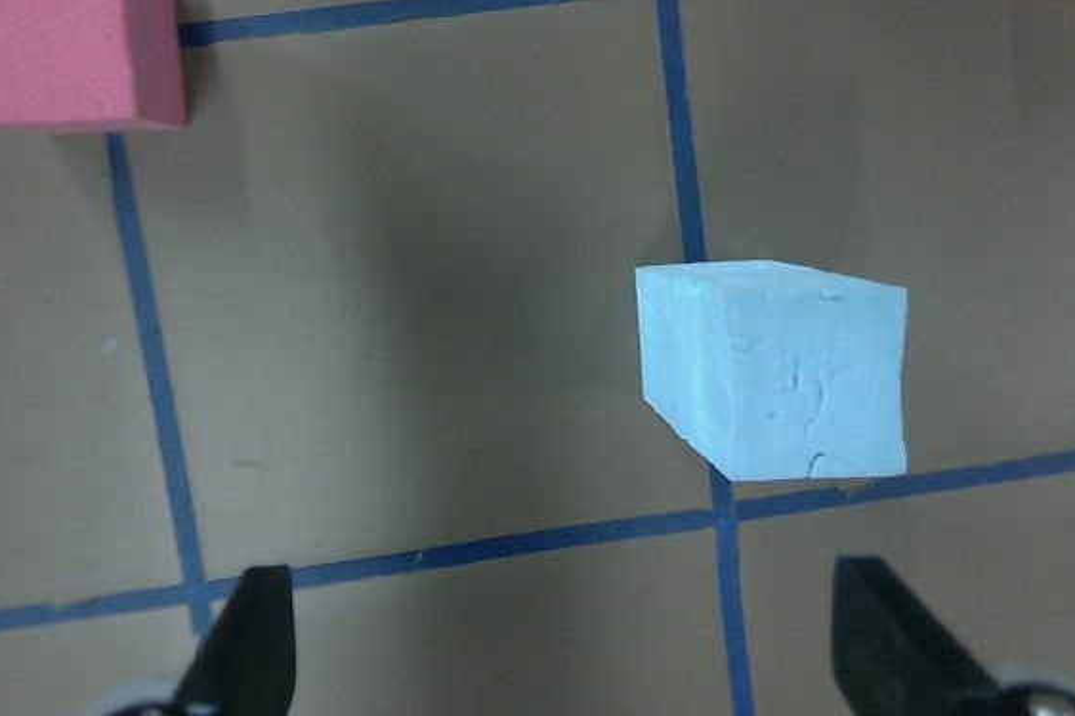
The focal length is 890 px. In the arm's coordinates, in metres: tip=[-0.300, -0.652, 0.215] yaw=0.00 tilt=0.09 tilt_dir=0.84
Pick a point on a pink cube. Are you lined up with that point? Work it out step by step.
Pink cube: pixel (65, 29)
Where the gripper would land: (490, 369)
Gap right in the picture ≈ -0.148 m
Gap up in the picture ≈ 0.135 m
Picture right, in the arm's axes = (cos(yaw), sin(yaw)) = (cos(0.00), sin(0.00)) = (1.000, 0.000)
Picture up, in the arm's axes = (-sin(yaw), cos(yaw)) = (0.000, 1.000)
Move = gap right * picture right + gap up * picture up = -0.148 * (1.000, 0.000) + 0.135 * (0.000, 1.000) = (-0.148, 0.135) m
New position = tip + move = (-0.300, -0.652) + (-0.148, 0.135) = (-0.448, -0.517) m
Length of the move = sqrt((-0.148)^2 + 0.135^2) = 0.200 m
Lined up (within 0.02 m)? 0.200 >= 0.02, so no
